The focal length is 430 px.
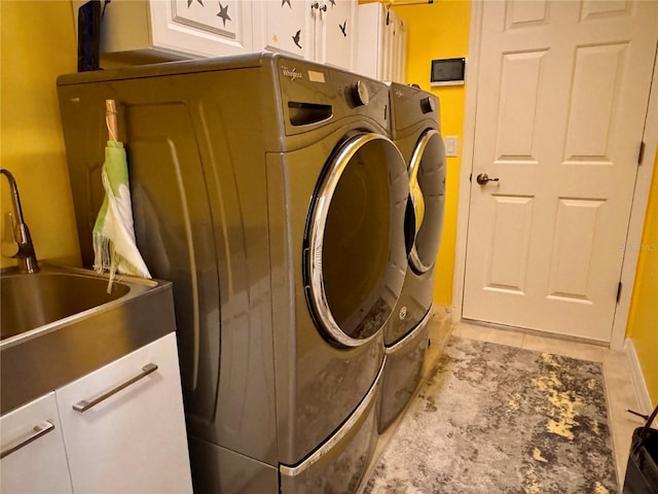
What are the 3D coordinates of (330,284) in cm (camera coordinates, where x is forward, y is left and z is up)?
(111, 0, -10)

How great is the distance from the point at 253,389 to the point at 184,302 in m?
0.28

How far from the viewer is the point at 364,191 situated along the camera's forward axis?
1.24 metres

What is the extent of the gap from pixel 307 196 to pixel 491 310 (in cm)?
217

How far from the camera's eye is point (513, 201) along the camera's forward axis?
2.56 m

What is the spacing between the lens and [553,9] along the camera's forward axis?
2.26 m

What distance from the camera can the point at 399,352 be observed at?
1733mm

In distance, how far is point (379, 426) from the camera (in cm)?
172

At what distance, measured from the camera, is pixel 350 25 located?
2084 millimetres

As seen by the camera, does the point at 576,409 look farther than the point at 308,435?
Yes

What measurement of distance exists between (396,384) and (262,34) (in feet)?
4.60

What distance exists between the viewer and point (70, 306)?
1.16 meters

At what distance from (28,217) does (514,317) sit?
2561mm

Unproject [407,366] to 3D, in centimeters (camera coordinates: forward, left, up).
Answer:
(185, -34, -51)

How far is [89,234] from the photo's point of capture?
4.11 ft

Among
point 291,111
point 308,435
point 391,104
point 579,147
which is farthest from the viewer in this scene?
point 579,147

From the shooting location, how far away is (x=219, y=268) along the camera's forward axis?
1024mm

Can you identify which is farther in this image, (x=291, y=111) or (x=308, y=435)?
(x=308, y=435)

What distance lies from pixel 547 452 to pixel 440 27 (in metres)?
2.27

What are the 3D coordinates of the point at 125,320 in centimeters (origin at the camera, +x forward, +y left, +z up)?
(89, 42, -15)

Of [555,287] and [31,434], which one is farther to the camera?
[555,287]

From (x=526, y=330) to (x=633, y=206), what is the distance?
3.03 ft

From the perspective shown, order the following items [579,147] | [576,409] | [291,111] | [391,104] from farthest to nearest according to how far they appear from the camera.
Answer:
[579,147]
[576,409]
[391,104]
[291,111]
